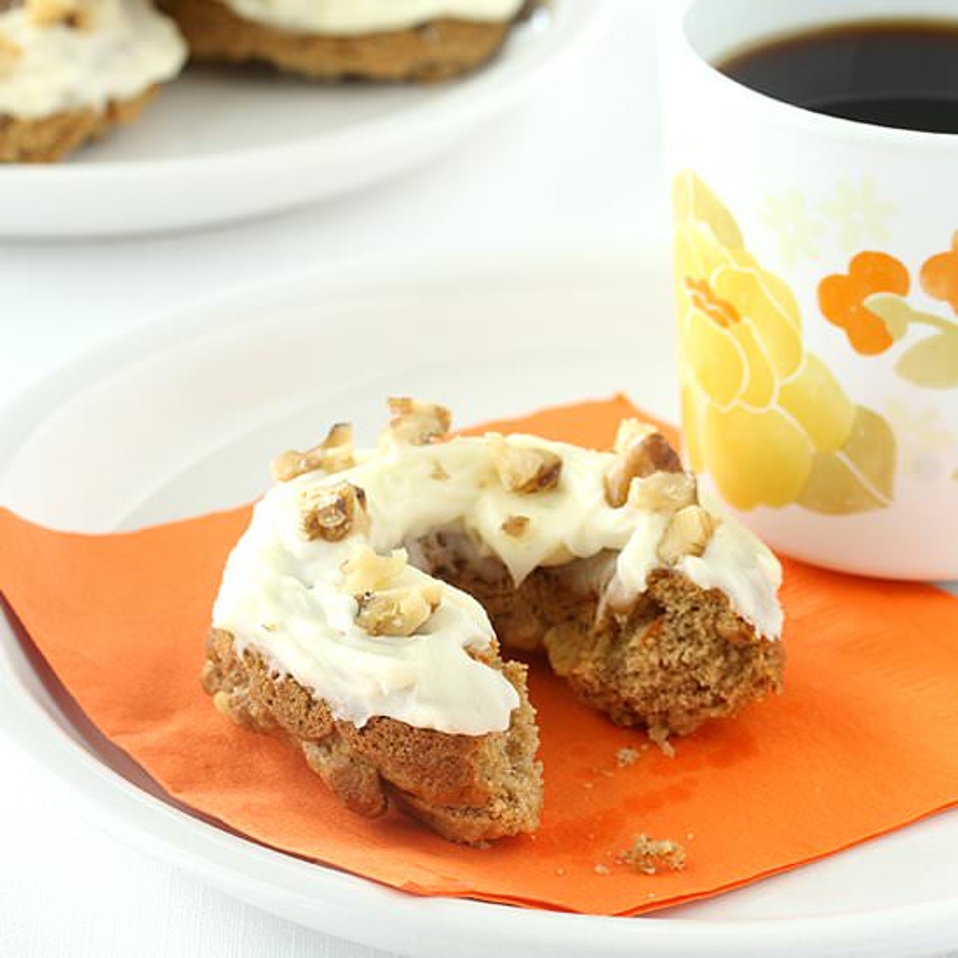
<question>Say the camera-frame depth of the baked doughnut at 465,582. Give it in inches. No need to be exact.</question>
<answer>From the viewpoint of this photo, the baked doughnut at 465,582 is 16 in away.</answer>
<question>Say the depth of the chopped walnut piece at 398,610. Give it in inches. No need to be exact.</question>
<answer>From the viewpoint of this photo, the chopped walnut piece at 398,610 is 15 in away.</answer>
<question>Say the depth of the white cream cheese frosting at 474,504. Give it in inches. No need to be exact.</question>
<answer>From the viewpoint of this photo, the white cream cheese frosting at 474,504 is 16 in away.</answer>
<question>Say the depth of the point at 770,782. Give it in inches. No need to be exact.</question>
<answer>From the viewpoint of this photo, the point at 770,782 is 15 in away.</answer>
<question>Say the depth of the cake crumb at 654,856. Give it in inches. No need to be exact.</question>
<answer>From the viewpoint of this photo, the cake crumb at 654,856 is 15 in away.</answer>
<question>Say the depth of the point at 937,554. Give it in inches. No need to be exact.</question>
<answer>From the viewpoint of this photo, the point at 937,554 is 17 in away.</answer>
